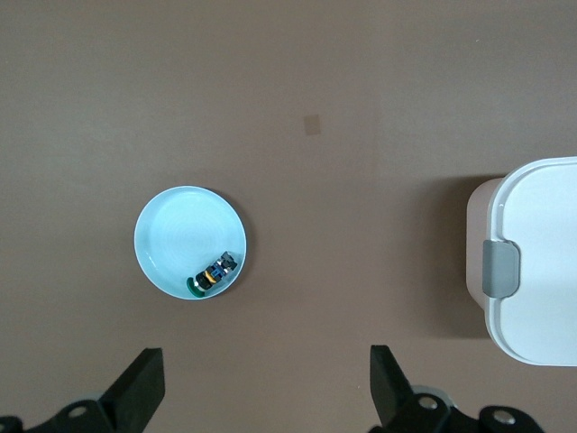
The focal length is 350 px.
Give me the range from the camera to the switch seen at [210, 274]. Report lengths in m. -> approximately 0.537m
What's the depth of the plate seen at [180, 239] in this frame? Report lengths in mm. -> approximately 577mm
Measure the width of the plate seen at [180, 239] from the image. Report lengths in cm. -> approximately 18.5cm
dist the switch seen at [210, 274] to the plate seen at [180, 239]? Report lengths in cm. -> approximately 8.8cm
